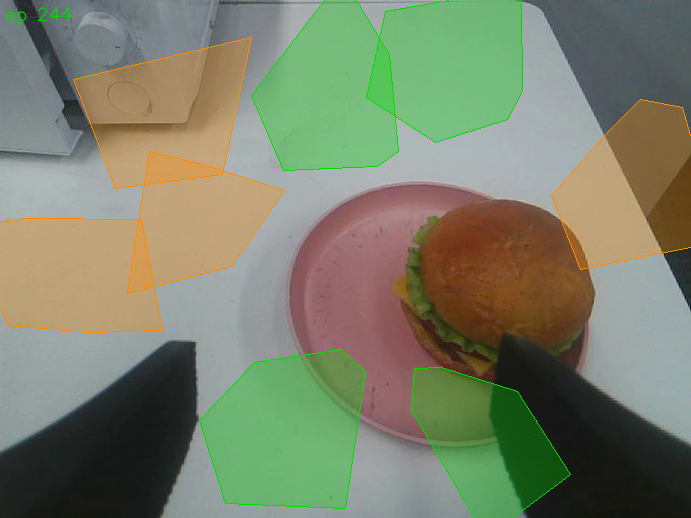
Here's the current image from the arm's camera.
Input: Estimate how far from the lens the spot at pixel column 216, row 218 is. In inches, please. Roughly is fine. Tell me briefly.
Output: Roughly 18 in from the viewpoint.
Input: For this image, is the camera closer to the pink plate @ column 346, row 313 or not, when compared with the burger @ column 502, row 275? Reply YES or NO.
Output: NO
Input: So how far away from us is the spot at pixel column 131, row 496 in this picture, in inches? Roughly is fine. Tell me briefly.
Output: Looks like 3 in.
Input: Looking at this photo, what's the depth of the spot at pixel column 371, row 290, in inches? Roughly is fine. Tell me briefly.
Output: About 16 in from the camera.
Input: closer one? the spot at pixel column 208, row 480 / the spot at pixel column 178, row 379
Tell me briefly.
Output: the spot at pixel column 178, row 379
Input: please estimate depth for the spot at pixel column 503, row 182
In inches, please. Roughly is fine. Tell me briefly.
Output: Around 19 in.
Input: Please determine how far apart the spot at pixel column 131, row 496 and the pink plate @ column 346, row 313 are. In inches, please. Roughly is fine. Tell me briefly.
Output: Roughly 12 in.
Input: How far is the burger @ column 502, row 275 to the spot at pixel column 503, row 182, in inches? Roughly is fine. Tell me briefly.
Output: It comes to 8 in.
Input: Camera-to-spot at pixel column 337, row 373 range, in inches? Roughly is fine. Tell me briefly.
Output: That's 14 in.
